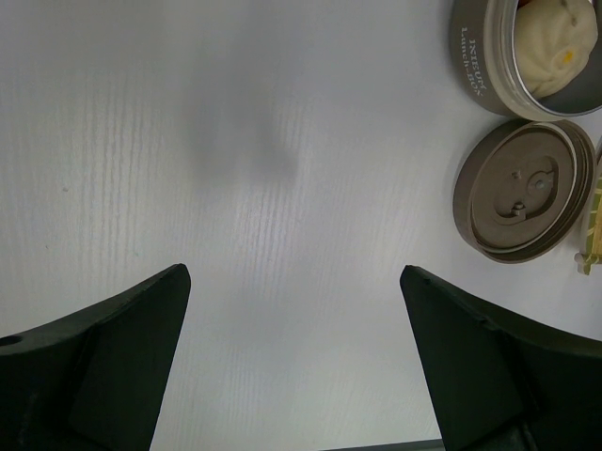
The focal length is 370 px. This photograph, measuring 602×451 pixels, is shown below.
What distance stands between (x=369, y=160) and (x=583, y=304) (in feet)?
0.959

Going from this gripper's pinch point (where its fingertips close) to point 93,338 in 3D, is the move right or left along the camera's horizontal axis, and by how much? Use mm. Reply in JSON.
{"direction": "left", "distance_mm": 45}

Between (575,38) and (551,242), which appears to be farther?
(551,242)

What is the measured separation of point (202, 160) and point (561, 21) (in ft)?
0.730

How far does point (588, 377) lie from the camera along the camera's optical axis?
0.055 meters

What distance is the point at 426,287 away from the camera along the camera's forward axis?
0.124 m

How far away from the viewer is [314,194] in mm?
254

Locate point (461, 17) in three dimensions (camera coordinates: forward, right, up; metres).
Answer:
(0.219, 0.096, 0.128)

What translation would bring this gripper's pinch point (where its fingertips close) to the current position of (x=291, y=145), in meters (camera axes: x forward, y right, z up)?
(0.089, -0.005, 0.074)

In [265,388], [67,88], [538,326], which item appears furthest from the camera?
[265,388]

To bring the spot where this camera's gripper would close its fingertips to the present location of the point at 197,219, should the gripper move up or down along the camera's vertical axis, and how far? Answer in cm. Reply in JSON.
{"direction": "up", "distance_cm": 2.6}

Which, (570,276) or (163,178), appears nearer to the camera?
(163,178)

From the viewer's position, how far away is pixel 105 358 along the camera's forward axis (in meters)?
0.086

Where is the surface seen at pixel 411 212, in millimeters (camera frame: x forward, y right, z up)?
(279, 83, 12)

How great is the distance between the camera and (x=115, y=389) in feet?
0.297

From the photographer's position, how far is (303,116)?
0.233 metres

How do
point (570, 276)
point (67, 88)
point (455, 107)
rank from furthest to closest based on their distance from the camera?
point (570, 276) → point (455, 107) → point (67, 88)

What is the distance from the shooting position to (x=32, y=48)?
187 millimetres

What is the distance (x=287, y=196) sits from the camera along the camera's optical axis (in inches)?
9.84

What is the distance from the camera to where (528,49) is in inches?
8.42

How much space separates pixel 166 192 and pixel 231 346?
129 millimetres

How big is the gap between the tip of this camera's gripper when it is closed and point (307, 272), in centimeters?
12.7

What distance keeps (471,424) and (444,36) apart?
233mm

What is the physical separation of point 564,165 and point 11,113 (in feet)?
1.240

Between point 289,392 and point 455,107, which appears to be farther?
point 289,392

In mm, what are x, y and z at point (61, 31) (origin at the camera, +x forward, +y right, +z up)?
(188, -125, 102)
